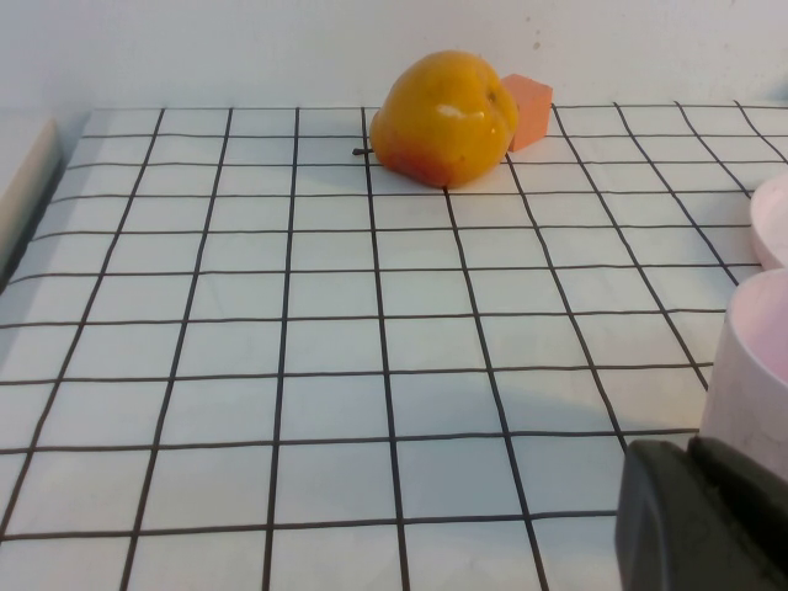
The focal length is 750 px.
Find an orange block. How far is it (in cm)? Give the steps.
Pixel: (532, 95)
Edge pixels: (526, 78), (532, 143)
Size in the image = √((532 − 526)² + (143 − 78)²) = 65 px
True size ≈ 4.5 cm
Depth = focal length × true size / size in the image = 750 × 4.5 / 65 = 51.9 cm
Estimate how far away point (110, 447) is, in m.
0.312
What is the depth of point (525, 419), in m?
0.333
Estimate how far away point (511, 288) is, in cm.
40.7
